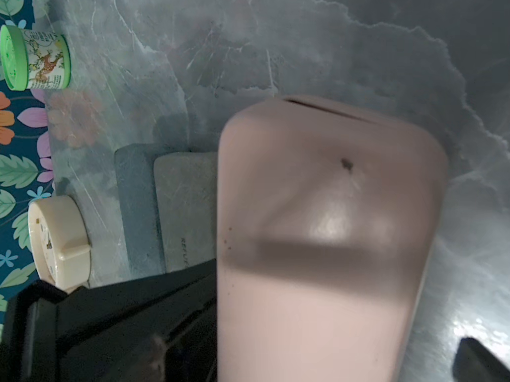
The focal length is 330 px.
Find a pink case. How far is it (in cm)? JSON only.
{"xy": [333, 175], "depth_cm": 8.3}
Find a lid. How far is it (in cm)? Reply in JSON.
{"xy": [12, 34], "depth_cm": 36.4}
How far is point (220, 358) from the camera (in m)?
0.122
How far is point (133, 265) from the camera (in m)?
0.272
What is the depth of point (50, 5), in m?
0.423
